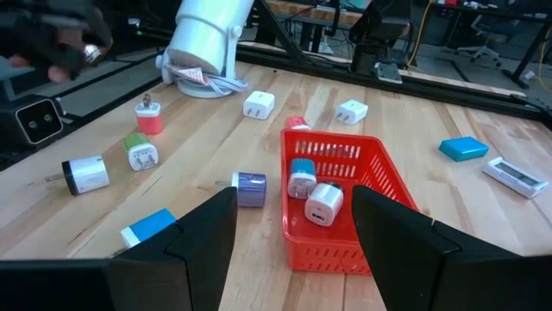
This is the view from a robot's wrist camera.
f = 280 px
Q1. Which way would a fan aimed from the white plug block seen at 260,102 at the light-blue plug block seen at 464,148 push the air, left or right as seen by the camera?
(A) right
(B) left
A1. (A)

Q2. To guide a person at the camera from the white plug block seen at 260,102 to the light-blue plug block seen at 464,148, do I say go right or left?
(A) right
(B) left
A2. (A)

